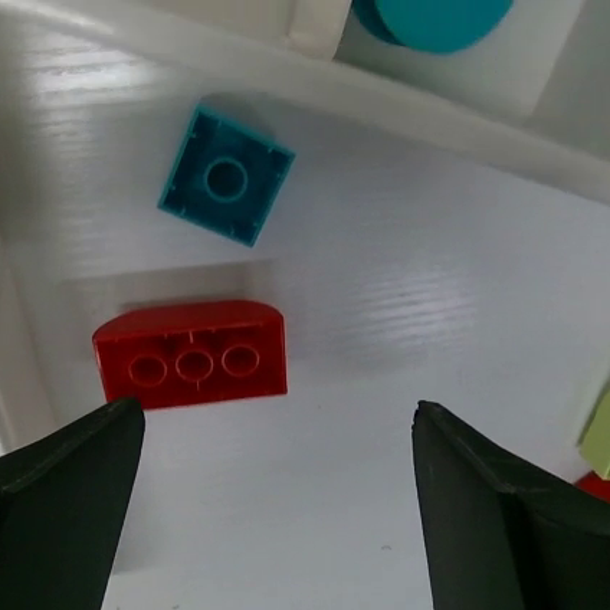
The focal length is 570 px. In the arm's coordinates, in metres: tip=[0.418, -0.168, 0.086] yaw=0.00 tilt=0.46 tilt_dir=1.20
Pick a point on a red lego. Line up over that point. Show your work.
Red lego: pixel (173, 356)
Spot straight below the gripper: (248, 335)
Gap right in the picture ~ -0.026 m
Gap up in the picture ~ -0.007 m
Picture right, in the arm's axes = (cos(yaw), sin(yaw)) = (cos(0.00), sin(0.00)) = (1.000, 0.000)
Picture up, in the arm's axes = (-sin(yaw), cos(yaw)) = (0.000, 1.000)
Move = gap right * picture right + gap up * picture up = -0.026 * (1.000, 0.000) + (-0.007) * (0.000, 1.000) = (-0.026, -0.007) m
Goal = tip + move = (0.418, -0.168) + (-0.026, -0.007) = (0.392, -0.175) m
Distance to move = sqrt((-0.026)**2 + (-0.007)**2) = 0.027 m
Already lined up (within 0.02 m)? 0.027 >= 0.02, so no
